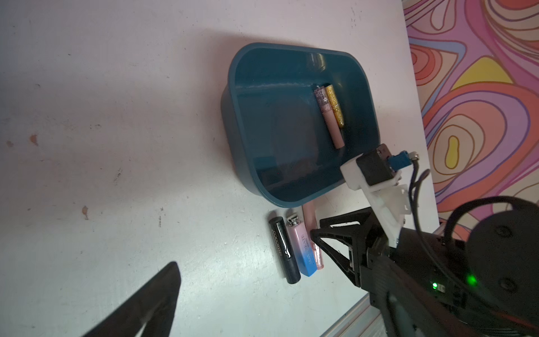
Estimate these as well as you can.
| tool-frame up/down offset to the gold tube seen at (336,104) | 29mm up. |
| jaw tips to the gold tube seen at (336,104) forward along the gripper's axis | 275mm. |
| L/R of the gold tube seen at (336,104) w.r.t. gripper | Right. |
